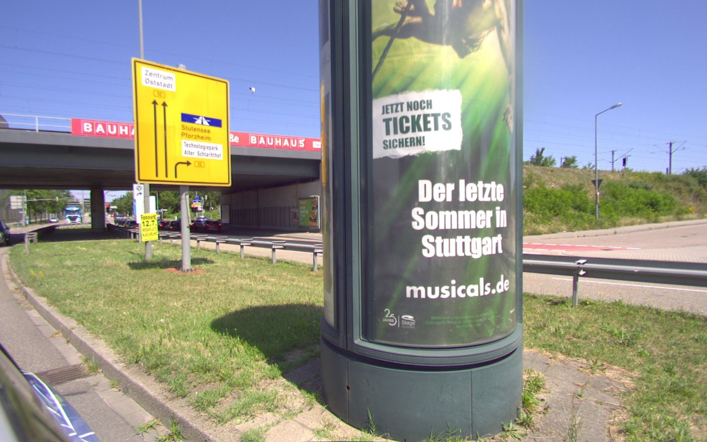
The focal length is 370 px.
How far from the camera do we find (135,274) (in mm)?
9242

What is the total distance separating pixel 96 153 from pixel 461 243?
97.4ft

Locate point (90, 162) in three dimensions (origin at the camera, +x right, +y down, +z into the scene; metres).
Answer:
(-17.63, -3.81, 25.20)

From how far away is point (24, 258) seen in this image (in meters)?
13.8

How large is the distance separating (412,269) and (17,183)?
40463 millimetres

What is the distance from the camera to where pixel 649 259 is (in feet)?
17.2

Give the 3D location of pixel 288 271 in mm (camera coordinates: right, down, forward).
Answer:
(-1605, 1345, 9890)

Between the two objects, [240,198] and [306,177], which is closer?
[306,177]

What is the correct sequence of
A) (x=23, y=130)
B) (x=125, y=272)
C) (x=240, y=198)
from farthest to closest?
(x=240, y=198) → (x=23, y=130) → (x=125, y=272)

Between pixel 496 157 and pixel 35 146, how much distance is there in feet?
100

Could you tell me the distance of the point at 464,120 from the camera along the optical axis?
7.03 ft

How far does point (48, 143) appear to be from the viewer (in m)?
22.4

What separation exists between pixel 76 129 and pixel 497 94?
91.6ft

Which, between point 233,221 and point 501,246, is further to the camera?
point 233,221

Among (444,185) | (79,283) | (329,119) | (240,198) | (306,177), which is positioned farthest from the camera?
(240,198)

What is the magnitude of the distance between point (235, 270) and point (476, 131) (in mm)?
8928

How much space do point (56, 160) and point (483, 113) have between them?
3011 centimetres

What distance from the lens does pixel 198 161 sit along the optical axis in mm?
10181

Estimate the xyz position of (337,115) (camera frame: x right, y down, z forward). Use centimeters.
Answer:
(-7, -68, 248)

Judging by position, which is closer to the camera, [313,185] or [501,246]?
[501,246]

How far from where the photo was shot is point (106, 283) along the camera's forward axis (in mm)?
7808

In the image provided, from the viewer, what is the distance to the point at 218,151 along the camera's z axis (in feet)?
34.7

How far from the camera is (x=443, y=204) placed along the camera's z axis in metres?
2.12
